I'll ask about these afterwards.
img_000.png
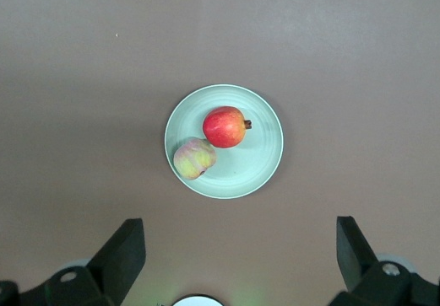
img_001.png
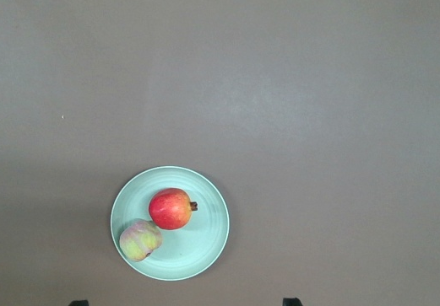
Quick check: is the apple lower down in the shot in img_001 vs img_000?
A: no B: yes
B: yes
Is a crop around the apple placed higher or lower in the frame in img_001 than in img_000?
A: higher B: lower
B: lower
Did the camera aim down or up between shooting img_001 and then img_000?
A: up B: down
B: down
